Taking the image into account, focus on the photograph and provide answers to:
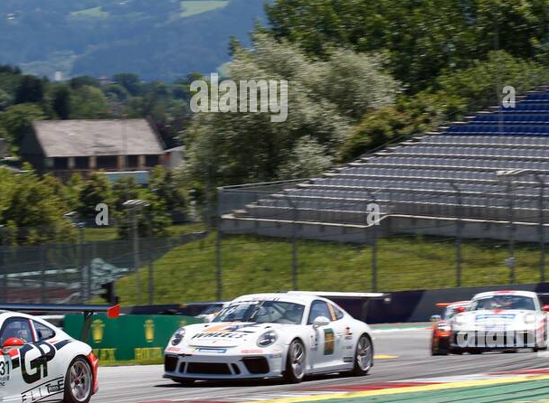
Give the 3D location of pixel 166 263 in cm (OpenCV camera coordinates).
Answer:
(-329, 189, 4427)

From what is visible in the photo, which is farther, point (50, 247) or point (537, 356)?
point (50, 247)

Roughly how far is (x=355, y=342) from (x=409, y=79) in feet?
193

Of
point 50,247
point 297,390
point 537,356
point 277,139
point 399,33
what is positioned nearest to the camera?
point 297,390

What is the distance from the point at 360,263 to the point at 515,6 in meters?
37.8

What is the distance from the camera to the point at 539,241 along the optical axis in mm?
39427

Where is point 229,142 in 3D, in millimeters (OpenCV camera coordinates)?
(-1992, -2610, 63636)

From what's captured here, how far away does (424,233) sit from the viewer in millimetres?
43297

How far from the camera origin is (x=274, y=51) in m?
68.1

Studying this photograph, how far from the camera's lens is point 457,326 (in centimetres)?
2381

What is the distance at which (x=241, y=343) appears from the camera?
18.1 meters

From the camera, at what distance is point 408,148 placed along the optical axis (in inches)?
2165

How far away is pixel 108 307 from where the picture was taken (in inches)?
934

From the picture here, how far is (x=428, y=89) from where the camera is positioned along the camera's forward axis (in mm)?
71663

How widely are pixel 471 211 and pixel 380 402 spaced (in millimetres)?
27519

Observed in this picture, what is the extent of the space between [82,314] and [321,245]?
21.9m

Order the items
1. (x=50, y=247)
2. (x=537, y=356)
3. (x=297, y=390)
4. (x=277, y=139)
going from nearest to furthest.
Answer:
(x=297, y=390) → (x=537, y=356) → (x=50, y=247) → (x=277, y=139)

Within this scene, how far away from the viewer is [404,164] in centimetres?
5234

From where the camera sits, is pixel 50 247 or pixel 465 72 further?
pixel 465 72

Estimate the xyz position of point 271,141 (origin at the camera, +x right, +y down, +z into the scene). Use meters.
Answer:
(-0.12, -2.65, 63.74)

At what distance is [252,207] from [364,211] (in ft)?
12.1

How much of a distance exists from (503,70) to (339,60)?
7697 millimetres

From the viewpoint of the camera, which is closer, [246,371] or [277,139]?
[246,371]
